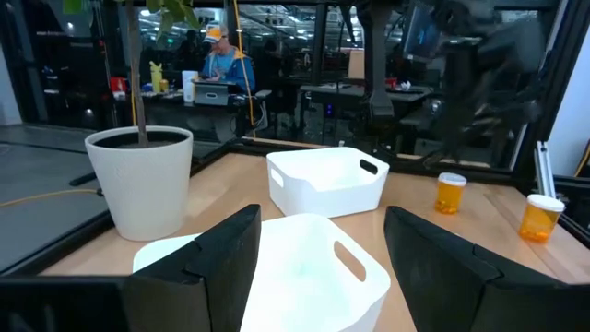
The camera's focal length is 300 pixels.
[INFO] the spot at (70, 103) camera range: 134 in
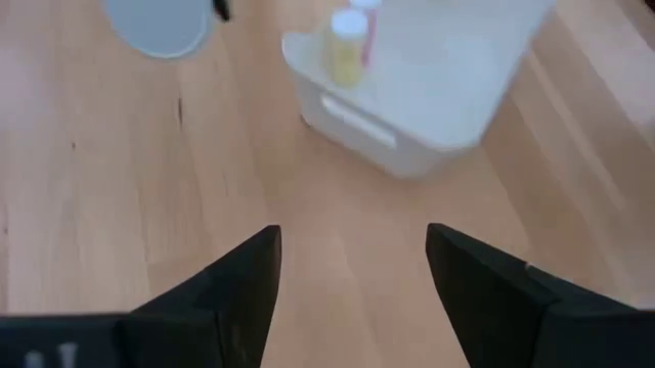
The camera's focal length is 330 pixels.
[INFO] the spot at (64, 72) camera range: 11 in
